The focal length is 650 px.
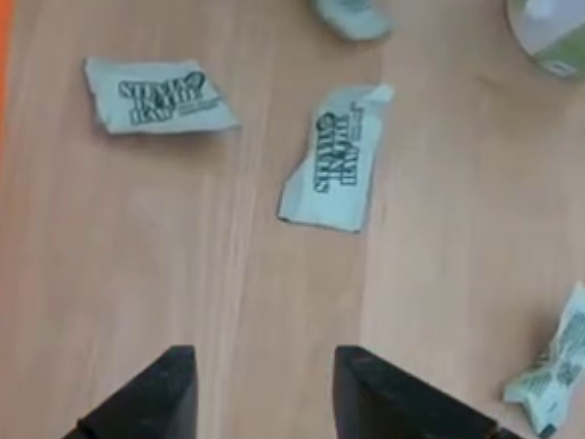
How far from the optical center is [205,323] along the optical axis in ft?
0.736

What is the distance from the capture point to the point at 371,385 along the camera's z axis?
0.089 metres

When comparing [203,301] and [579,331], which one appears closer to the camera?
[203,301]

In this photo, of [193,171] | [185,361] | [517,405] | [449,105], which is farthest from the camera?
[449,105]

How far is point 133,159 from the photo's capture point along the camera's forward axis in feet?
0.764

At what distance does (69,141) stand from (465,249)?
16.3 cm

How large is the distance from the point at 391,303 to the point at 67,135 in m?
0.137

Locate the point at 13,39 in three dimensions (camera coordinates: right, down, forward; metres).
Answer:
(-0.102, -0.066, 0.229)

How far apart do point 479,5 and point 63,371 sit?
250 mm

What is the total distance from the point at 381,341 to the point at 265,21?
138 mm

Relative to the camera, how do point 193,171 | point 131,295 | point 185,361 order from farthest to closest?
point 193,171 → point 131,295 → point 185,361

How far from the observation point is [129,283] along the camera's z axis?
21.8 cm

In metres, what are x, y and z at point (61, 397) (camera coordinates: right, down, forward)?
(-0.075, 0.057, 0.198)

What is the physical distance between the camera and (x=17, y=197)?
0.695 feet

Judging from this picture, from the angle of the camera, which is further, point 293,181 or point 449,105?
point 449,105

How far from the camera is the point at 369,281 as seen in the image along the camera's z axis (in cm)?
25.5

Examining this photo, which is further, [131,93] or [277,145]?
[277,145]

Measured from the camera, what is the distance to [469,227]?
0.923 feet

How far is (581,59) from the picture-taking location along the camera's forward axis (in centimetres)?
30.7

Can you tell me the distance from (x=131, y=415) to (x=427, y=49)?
0.855ft

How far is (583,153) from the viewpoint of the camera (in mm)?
320

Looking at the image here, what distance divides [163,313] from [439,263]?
116 mm

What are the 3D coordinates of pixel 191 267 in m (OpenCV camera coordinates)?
(-0.037, 0.017, 0.229)
